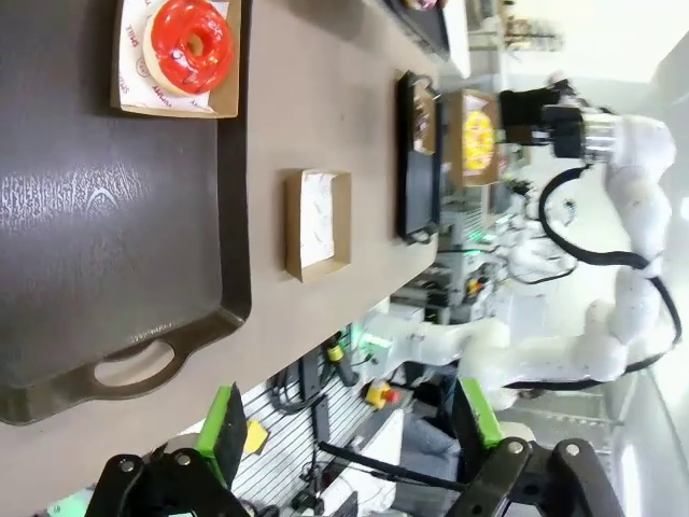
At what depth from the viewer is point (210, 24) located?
282 millimetres

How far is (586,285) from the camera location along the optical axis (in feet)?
12.54

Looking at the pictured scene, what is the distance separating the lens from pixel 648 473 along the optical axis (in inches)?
94.27

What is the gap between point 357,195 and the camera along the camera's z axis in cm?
65.9

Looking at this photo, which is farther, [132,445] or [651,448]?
[651,448]

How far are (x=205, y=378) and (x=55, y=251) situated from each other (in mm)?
216

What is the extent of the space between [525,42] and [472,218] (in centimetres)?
280.9

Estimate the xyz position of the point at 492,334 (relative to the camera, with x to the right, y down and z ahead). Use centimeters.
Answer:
(39.1, 18.6, 96.9)

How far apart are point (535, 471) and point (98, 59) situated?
1.199ft

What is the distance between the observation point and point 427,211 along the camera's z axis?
3.310 ft

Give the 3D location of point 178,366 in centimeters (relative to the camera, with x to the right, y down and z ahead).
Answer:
(-14.9, 9.2, 32.1)

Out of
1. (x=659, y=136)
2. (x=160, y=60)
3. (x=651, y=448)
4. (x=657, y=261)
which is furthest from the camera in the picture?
(x=651, y=448)

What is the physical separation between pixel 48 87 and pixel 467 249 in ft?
8.04

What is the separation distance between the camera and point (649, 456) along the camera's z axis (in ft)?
8.24

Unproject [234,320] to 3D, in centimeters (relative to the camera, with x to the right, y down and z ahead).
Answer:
(-11.6, 6.0, 39.9)

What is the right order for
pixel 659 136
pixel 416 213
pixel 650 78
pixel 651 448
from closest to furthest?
pixel 659 136, pixel 416 213, pixel 651 448, pixel 650 78

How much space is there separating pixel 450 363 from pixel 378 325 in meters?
0.24

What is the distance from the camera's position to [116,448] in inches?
11.54

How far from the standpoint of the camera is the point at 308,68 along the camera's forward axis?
49.2cm

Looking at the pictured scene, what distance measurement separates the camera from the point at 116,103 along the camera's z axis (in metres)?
0.24

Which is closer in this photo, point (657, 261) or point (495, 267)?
point (657, 261)

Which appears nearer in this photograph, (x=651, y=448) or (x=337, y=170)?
(x=337, y=170)

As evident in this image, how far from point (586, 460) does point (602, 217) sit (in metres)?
4.96
